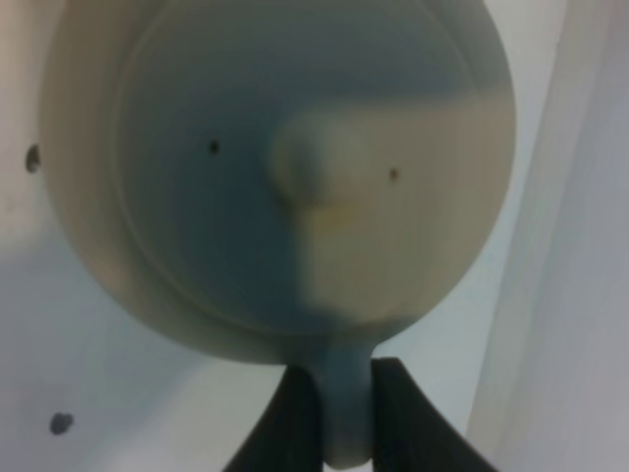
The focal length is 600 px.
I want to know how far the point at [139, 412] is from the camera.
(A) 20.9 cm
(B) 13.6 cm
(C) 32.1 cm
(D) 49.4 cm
(A)
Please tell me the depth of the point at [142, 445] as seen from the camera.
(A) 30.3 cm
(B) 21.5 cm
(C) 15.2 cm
(B)
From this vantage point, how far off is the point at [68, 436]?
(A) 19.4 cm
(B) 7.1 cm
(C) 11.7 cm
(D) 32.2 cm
(A)
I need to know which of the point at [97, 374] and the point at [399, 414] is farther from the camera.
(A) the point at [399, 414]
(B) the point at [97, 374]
(B)
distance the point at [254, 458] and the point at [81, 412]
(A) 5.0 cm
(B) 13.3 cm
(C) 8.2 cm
(B)
